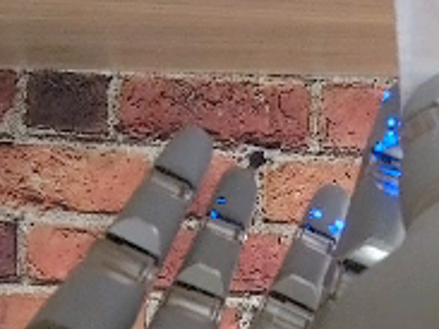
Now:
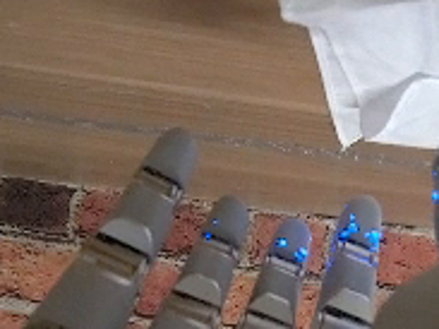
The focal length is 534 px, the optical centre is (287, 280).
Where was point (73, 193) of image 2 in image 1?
[108, 81]
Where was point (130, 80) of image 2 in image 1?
out of view
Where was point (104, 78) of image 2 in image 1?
out of view
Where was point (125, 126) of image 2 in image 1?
out of view
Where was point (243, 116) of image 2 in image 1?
out of view
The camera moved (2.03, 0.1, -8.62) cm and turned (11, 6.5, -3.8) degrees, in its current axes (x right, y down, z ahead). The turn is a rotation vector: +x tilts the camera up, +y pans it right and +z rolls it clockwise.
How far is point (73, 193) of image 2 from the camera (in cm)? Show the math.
Same point in image 1: (108, 81)
Lens distortion: small, but non-square pixels can throw off triangulation
Depth ≈ 60.8 cm
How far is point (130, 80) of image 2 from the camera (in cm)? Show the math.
Same point in image 1: out of view, so can't triangulate
Depth ≈ 28.0 cm
